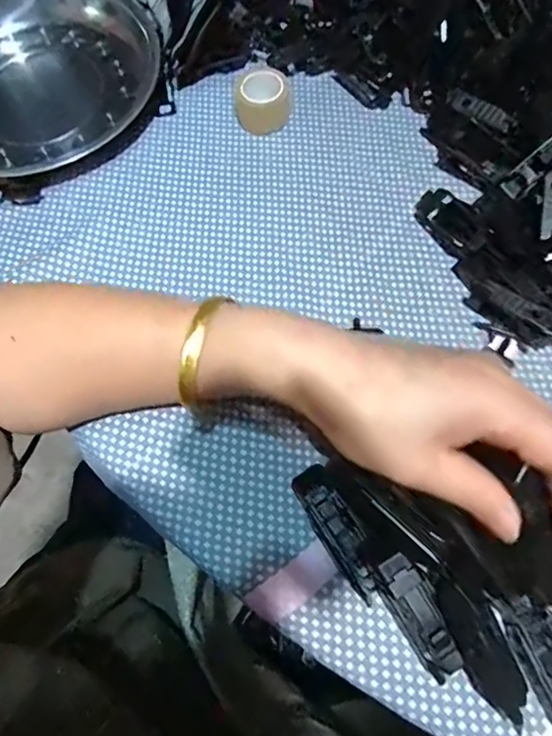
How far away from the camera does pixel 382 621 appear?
0.258 m

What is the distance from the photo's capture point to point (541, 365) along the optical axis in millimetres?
306

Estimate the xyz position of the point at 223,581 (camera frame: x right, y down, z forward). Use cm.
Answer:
(-2.7, 10.7, 26.5)

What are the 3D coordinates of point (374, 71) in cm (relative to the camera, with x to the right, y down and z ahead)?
(7.0, -21.2, 37.0)

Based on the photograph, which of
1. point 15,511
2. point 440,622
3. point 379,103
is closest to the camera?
point 440,622

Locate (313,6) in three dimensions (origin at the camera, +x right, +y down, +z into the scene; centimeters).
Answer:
(2.8, -26.8, 38.0)

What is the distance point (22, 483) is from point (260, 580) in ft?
3.150

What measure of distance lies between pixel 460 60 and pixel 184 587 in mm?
466

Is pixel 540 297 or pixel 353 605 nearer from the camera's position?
pixel 353 605

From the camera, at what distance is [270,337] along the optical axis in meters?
0.221

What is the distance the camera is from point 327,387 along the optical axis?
0.686 feet

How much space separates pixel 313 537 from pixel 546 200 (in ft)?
0.751

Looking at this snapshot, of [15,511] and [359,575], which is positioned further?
[15,511]

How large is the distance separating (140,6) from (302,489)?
1.226 feet

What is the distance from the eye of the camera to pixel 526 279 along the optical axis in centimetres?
31.1

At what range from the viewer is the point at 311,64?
1.256ft

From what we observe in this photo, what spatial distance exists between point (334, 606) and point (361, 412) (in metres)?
0.113

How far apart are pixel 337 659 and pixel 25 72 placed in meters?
0.452

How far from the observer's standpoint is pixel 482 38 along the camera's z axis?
0.343 metres

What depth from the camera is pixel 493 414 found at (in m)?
0.195

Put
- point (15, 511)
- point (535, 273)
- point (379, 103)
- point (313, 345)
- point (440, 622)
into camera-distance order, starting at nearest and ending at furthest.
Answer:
point (313, 345) < point (440, 622) < point (535, 273) < point (379, 103) < point (15, 511)

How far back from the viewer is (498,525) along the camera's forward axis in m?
0.218

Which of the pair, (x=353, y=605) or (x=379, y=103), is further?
(x=379, y=103)
